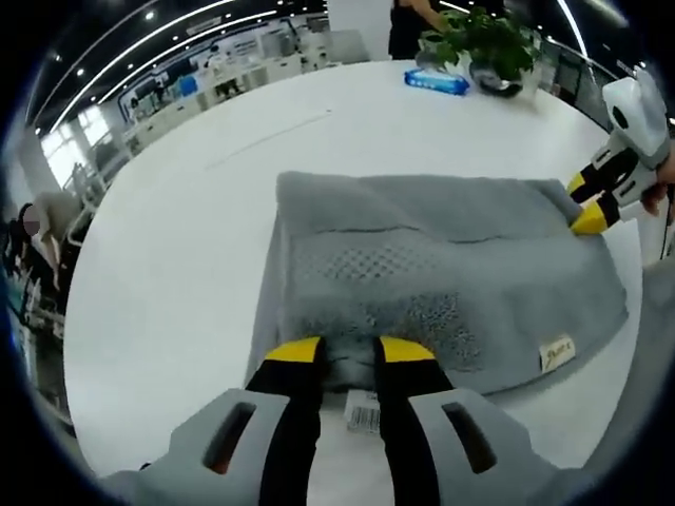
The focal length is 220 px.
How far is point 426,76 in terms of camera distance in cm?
42.5

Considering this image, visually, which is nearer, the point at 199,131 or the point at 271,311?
the point at 271,311

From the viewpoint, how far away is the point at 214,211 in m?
0.215

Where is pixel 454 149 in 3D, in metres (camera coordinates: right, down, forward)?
(0.136, -0.122, 0.242)

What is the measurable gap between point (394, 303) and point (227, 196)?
0.215 metres

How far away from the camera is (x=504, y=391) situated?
3.52 inches

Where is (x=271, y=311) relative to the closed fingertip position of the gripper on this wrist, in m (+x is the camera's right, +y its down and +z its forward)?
(-0.047, -0.007, 0.013)

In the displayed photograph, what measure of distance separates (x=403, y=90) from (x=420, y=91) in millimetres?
41

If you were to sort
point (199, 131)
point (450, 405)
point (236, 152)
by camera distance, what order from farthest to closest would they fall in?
point (199, 131) > point (236, 152) > point (450, 405)

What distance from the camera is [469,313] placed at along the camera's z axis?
11.5cm

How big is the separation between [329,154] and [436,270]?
189mm

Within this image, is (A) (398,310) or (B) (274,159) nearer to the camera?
(A) (398,310)

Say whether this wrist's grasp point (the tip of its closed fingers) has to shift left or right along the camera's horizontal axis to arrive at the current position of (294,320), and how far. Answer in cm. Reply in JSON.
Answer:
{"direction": "left", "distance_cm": 2.8}

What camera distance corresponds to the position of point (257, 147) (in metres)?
0.294

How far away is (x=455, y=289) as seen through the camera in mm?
123

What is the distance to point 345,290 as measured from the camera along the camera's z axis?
0.132 meters

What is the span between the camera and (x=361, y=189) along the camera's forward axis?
0.167 metres

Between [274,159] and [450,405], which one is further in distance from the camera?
[274,159]

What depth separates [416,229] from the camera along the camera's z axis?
6.13 inches

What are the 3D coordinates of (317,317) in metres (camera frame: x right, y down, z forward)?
(-0.017, 0.042, 0.124)

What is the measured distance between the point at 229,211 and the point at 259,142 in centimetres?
15.6

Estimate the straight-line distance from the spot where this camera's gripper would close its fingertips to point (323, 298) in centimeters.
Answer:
2.3

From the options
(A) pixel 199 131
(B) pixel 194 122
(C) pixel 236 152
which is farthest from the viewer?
(B) pixel 194 122

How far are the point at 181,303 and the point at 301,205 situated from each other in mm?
135

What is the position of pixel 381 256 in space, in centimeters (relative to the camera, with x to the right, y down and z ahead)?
(2.2, 0.7, 14.1)

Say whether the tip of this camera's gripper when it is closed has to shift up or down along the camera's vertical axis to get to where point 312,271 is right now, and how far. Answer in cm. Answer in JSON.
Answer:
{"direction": "up", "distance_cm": 3.4}

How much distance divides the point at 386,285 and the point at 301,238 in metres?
0.067
